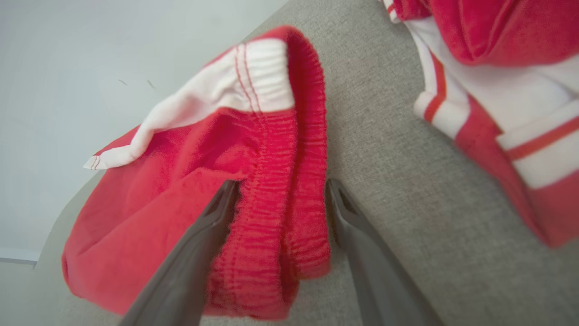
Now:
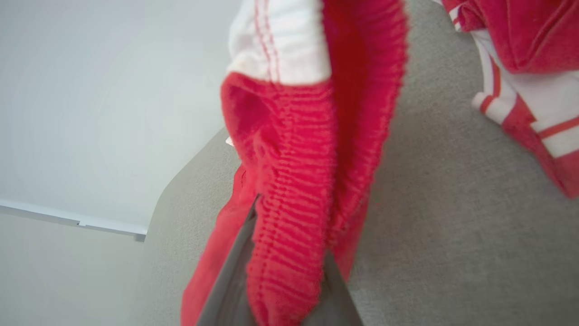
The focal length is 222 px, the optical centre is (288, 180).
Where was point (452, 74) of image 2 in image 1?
[387, 74]
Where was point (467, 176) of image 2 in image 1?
[409, 210]
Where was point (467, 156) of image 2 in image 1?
[408, 181]
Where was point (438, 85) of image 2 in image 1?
[370, 88]
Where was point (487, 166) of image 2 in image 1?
[435, 196]
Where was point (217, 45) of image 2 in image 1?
[128, 32]
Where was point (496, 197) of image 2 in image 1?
[450, 244]
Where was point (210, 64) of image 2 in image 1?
[119, 54]
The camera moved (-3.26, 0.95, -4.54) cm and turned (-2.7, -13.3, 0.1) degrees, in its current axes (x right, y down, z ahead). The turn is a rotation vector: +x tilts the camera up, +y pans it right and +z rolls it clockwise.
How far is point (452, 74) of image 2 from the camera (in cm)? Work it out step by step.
Same point in image 1: (387, 74)
Lens distortion: small
Without the rotation = (387, 74) rotated by (2.7, 13.3, -0.1) degrees = (461, 43)
Disparity in y = 43 - 74 = -31 px
Pixels from centre = 43 - 180 = -137 px
Depth = (focal length * move down - pixels from centre * move ahead) / disparity = (222 * 0.95 - (-137) * (-4.54)) / (-31) = (210.9 - 621.98) / (-31) = -411.08 / (-31) = 13.3 cm
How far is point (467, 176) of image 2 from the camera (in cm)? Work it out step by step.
Same point in image 1: (409, 210)
Lens distortion: small
Without the rotation = (409, 210) rotated by (2.7, 13.3, -0.1) degrees = (486, 203)
Disparity in y = 203 - 176 = 27 px
Pixels from centre = 203 - 180 = 23 px
Depth = (focal length * move down - pixels from centre * move ahead) / disparity = (222 * 0.95 - 23 * (-4.54)) / 27 = (210.9 - (-104.42)) / 27 = 315.32 / 27 = 11.7 cm
